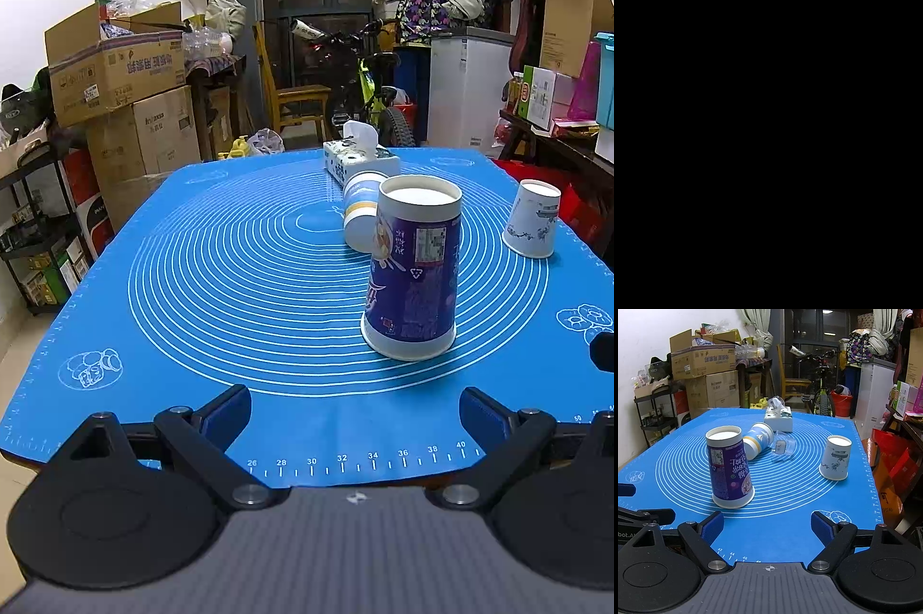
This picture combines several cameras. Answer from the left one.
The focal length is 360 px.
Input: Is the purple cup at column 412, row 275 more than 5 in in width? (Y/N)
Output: N
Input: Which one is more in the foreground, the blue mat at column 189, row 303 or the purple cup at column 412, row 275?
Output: the purple cup
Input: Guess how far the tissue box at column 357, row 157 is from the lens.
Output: 19.8 in
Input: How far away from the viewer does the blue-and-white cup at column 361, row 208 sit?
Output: 14.4 in
